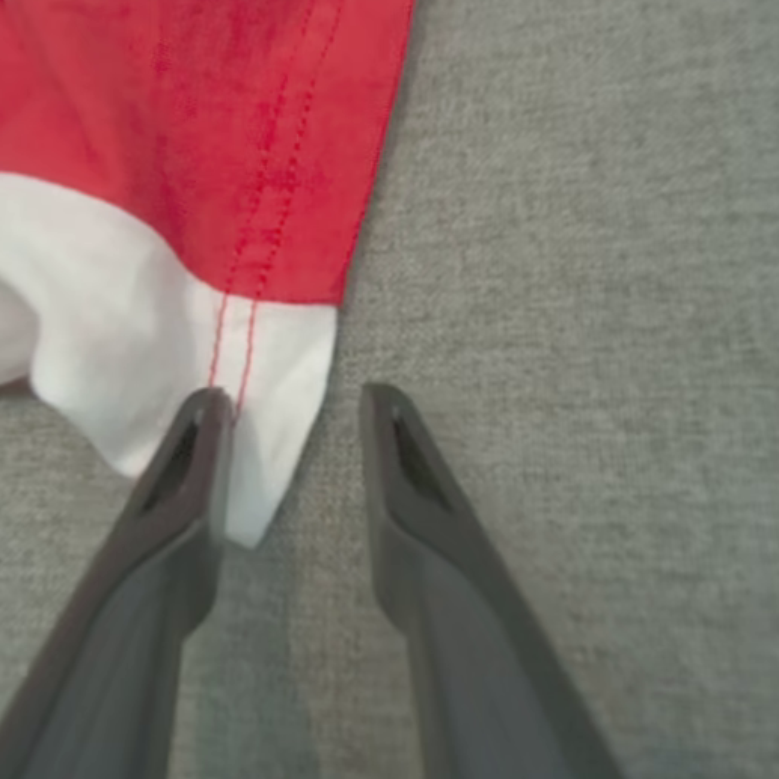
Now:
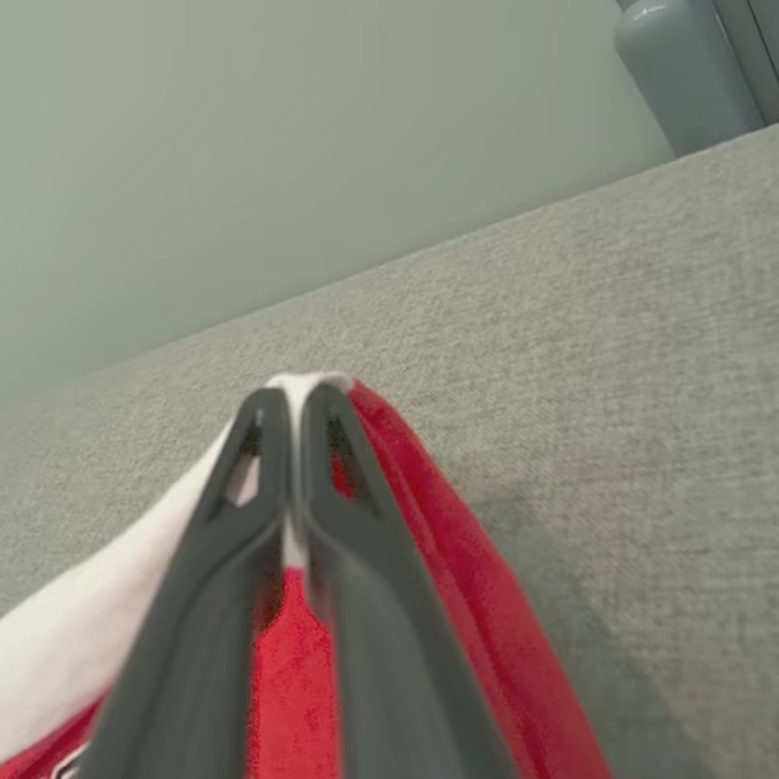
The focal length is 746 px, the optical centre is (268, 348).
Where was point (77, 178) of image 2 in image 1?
out of view
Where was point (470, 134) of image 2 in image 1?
out of view
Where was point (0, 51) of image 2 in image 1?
out of view
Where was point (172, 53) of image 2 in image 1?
out of view
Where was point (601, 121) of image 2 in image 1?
out of view
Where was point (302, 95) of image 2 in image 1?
out of view
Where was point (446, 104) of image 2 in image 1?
out of view
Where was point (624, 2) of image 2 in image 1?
out of view
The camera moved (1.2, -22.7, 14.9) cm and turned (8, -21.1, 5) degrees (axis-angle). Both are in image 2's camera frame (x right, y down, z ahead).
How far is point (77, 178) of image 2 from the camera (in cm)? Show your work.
Same point in image 1: out of view, so can't triangulate
Estimated depth ~ 56.4 cm
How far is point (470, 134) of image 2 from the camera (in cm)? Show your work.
Same point in image 1: out of view, so can't triangulate
Estimated depth ~ 45.2 cm
